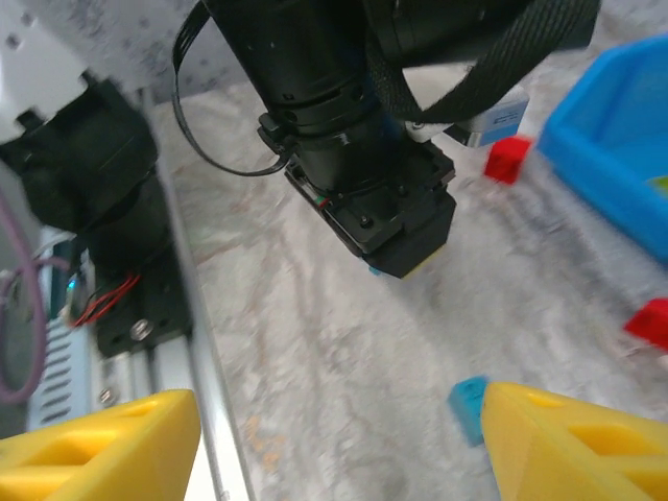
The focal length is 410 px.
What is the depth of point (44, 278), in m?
0.36
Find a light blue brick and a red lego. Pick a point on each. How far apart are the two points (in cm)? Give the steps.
Light blue brick: at (467, 394), depth ≈ 24.3 cm
Red lego: at (508, 151), depth ≈ 38.0 cm
Gap in the image plane ≈ 19.7 cm
Depth gap = 38.0 − 24.3 = 13.7 cm
Total distance = √(gap in the image plane² + depth gap²) = √(19.7² + 13.7²) = 24.0 cm
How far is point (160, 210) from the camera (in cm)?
35.5
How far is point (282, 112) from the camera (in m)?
0.17
